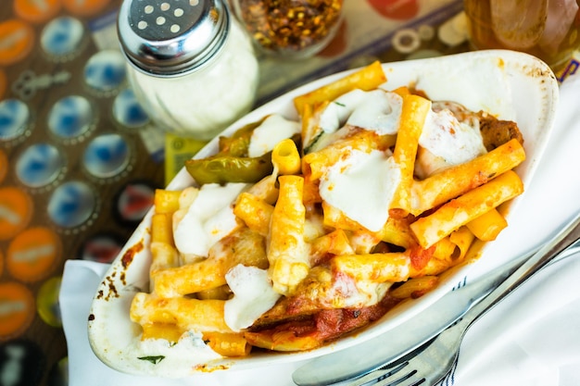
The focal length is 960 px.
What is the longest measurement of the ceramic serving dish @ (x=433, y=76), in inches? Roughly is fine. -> 11 inches.
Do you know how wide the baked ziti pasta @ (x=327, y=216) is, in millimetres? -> 115 millimetres.
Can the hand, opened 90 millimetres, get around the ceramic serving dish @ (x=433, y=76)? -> No.
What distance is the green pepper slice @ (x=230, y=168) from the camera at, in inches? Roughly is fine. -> 20 inches.
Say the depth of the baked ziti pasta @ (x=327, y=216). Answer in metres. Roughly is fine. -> 0.48 metres.
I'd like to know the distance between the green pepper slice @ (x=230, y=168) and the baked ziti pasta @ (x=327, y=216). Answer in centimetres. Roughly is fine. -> 7 centimetres.
